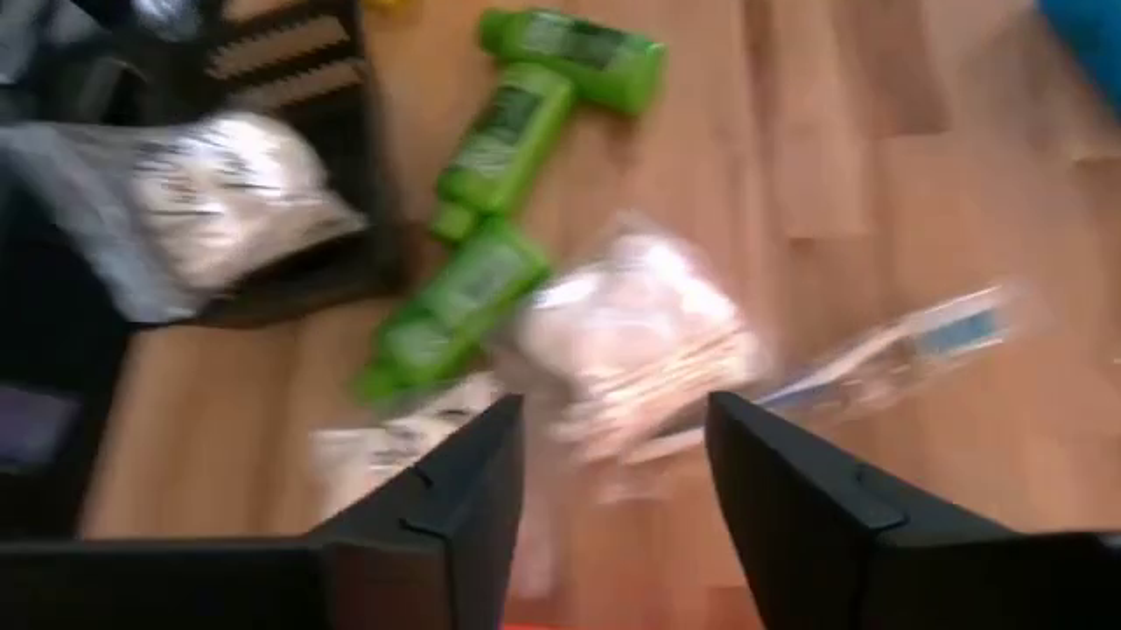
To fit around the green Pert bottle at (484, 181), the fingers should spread 3.6 centimetres.
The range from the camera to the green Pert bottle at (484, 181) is 25.5 centimetres.
